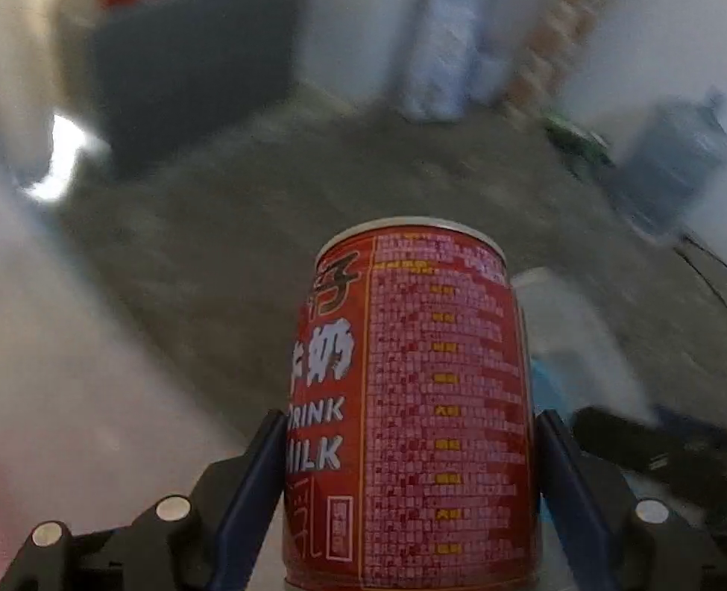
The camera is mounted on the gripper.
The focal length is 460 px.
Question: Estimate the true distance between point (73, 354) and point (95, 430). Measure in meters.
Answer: About 0.05m

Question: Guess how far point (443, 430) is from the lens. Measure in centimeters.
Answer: About 8cm

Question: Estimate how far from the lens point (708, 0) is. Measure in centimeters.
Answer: About 80cm

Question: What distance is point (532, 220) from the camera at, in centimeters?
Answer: About 109cm

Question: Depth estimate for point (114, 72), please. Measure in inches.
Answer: About 28in

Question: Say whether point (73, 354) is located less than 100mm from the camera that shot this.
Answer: No

